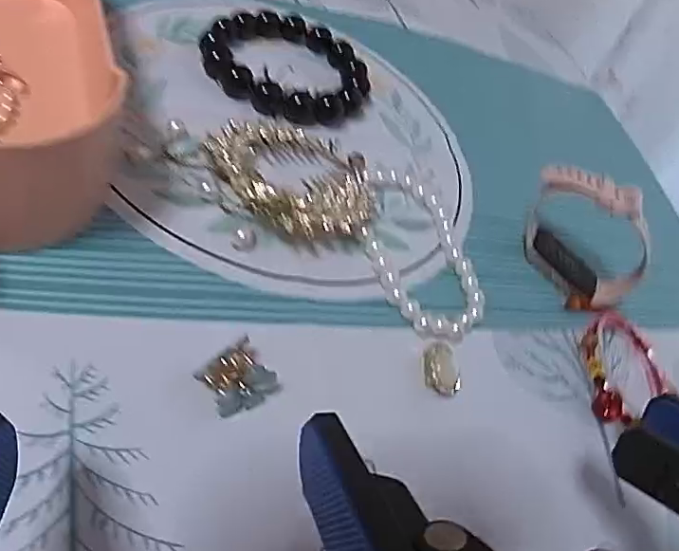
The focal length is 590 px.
Tell me the distance between the camera and the spot at x=455, y=233. I need it in meters. Answer in a sentence. Answer: That's 0.267 m.
Find the distance between the spot at x=331, y=392 and the camera. I need it in meters. Tell me briefly. Answer: Around 0.192 m.
Let me know the depth of the spot at x=524, y=229. I need it in meters. Answer in a sentence. Answer: That's 0.281 m.
closer one? the spot at x=345, y=245 / the spot at x=580, y=137
Answer in a sentence. Answer: The spot at x=345, y=245 is closer.
Which has the lower depth value, the spot at x=611, y=143 or the spot at x=127, y=308? Answer in a sentence. Answer: The nearer one is the spot at x=127, y=308.
Find the distance between the spot at x=127, y=308 and the spot at x=580, y=137. I need it in meters. Tell me briefly. Answer: 0.353 m or so.
